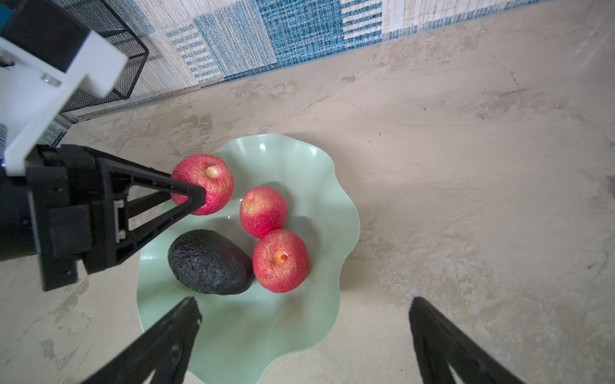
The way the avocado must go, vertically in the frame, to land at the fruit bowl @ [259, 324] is down.
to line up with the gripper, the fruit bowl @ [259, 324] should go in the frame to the right.
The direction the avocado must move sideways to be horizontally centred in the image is right.
